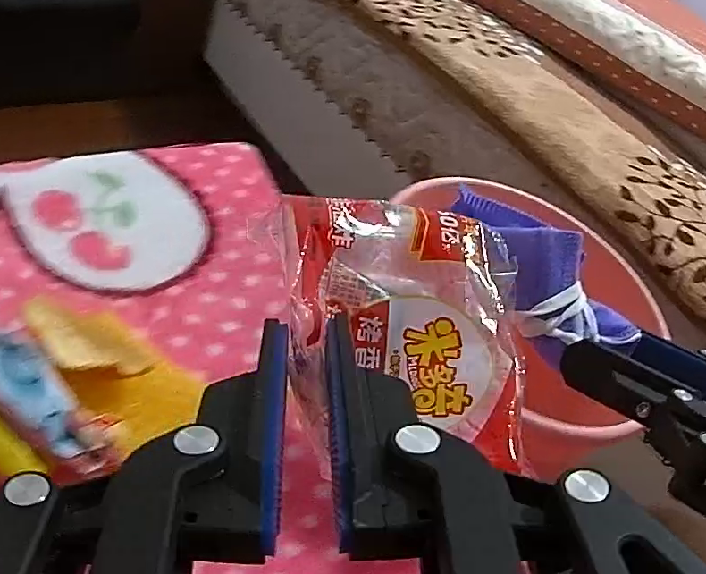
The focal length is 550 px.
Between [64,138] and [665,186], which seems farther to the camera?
[64,138]

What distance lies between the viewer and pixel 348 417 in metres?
0.091

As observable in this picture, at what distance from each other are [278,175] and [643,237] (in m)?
0.814

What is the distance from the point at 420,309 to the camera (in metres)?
0.136

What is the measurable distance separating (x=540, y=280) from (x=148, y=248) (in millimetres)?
210

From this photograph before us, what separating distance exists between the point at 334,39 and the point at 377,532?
3.012 feet

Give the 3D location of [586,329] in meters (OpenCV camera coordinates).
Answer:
(0.090, 0.019, 0.200)

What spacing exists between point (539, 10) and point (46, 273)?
854mm

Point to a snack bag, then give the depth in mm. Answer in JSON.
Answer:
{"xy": [420, 328], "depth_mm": 135}

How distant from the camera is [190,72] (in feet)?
4.080

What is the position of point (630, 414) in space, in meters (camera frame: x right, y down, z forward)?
(0.094, 0.046, 0.167)

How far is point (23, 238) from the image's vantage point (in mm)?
265

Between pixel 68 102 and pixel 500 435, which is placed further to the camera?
pixel 68 102

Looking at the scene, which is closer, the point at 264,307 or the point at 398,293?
the point at 398,293

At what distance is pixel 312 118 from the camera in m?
0.978

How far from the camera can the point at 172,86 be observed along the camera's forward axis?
4.081 feet

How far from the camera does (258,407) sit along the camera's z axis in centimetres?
9.2

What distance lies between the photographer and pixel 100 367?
0.698 ft
